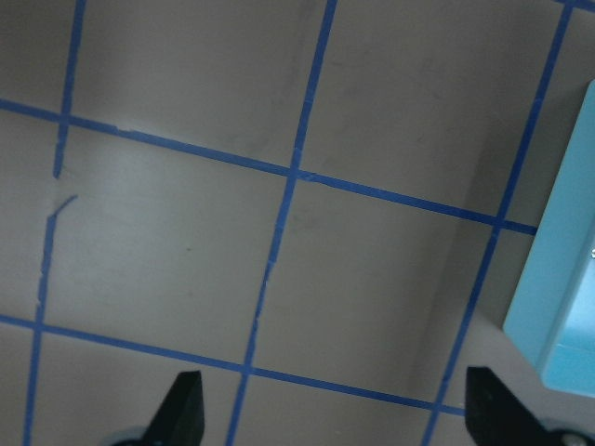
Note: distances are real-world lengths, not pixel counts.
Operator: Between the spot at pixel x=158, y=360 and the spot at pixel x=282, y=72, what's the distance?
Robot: 35.9 cm
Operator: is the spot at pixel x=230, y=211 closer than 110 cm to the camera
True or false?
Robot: true
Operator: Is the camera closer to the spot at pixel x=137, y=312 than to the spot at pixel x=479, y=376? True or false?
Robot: false
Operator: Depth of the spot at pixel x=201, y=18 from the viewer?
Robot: 43.7 cm
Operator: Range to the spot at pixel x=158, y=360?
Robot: 51.3 cm
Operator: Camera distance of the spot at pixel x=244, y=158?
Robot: 46.7 cm
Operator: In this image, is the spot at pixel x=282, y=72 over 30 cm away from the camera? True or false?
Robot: true
